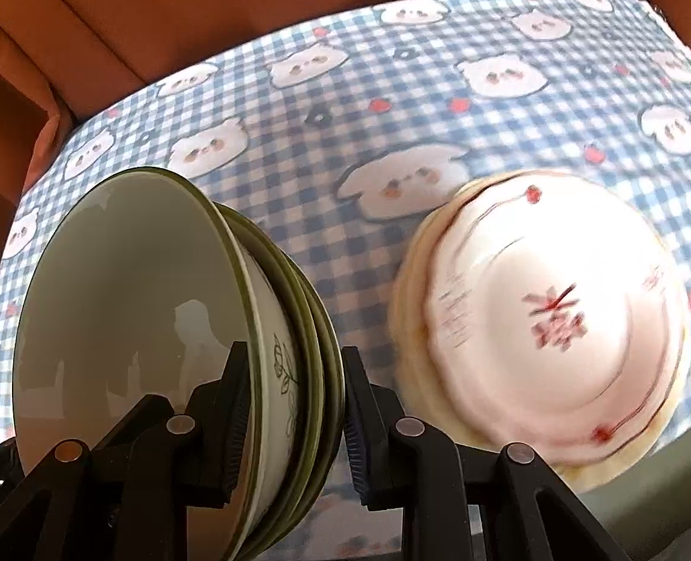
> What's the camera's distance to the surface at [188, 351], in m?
About 0.127 metres.
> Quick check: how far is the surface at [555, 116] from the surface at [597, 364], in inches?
About 9.6 inches.
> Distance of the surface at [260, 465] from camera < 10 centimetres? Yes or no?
Yes.
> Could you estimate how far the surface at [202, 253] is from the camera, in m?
About 0.114 metres.
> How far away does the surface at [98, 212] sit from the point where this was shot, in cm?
About 9.9 centimetres.
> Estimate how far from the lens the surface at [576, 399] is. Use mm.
About 178 millimetres.
